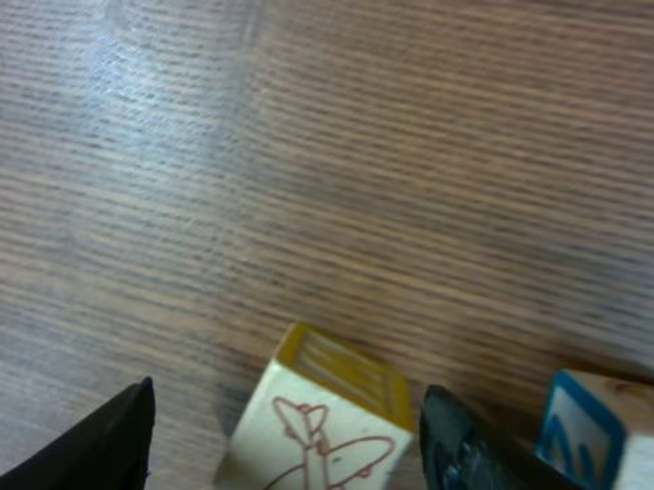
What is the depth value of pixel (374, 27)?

102 mm

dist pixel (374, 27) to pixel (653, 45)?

58 mm

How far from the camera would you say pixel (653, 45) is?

98 mm

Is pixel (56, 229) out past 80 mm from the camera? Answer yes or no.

yes

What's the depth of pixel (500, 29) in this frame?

100 mm

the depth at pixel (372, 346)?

110 mm

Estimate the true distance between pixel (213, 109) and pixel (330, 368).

67 mm

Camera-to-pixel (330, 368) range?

92 mm

